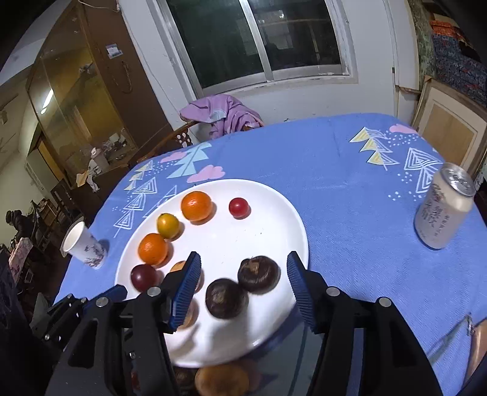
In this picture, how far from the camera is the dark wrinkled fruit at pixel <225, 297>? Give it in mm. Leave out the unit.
161
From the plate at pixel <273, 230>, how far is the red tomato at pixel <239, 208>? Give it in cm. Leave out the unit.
5.5
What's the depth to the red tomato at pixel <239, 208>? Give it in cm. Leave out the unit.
25.0
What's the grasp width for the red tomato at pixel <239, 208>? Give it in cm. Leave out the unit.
2.7
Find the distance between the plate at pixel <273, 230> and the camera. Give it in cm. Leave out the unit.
22.6
